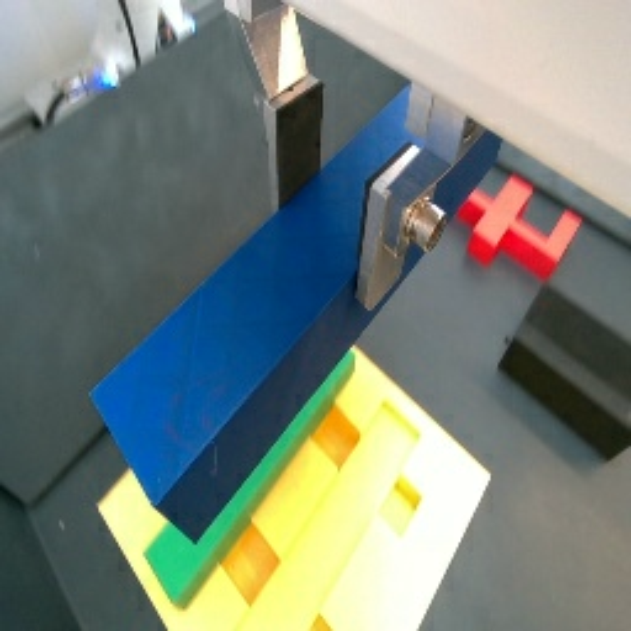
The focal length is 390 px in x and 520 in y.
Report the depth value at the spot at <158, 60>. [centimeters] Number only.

40.5

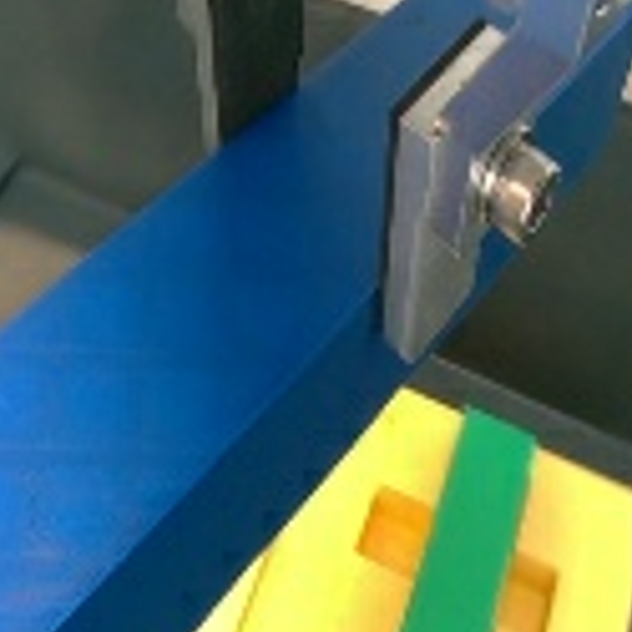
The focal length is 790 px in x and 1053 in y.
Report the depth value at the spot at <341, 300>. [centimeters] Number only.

14.3

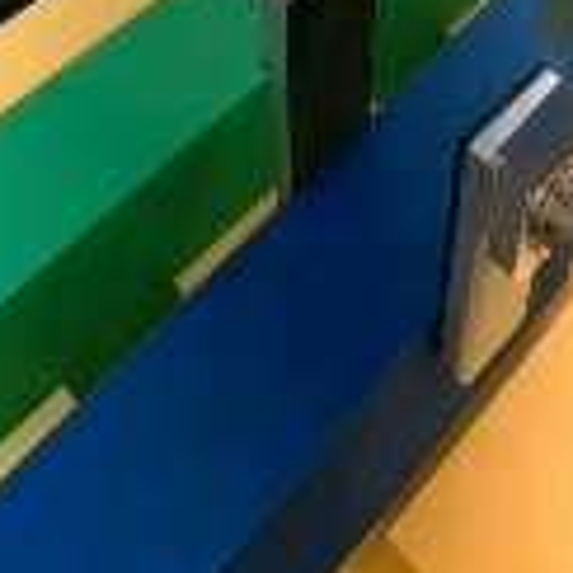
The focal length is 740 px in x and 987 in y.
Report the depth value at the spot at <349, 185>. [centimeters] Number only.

14.8

